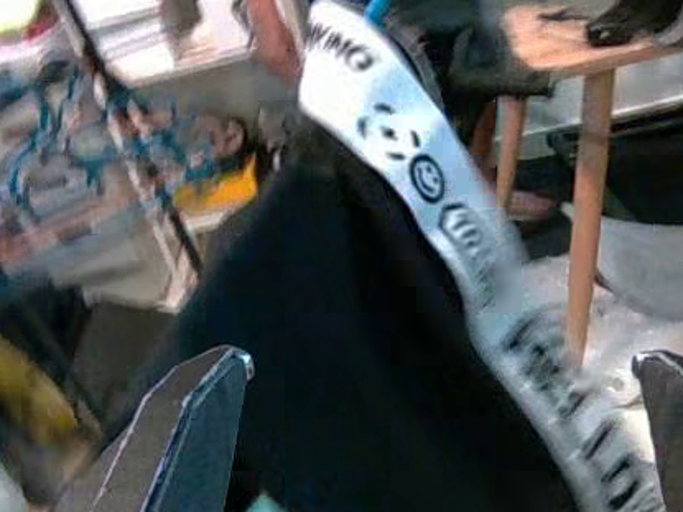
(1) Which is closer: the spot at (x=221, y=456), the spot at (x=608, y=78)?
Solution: spot at (x=221, y=456)
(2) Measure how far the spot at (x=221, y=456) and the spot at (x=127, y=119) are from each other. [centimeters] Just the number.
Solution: 83.4
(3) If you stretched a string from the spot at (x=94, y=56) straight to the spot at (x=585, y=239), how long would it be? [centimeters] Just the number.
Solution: 73.5
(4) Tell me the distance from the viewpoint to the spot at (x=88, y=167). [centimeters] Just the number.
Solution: 81.7
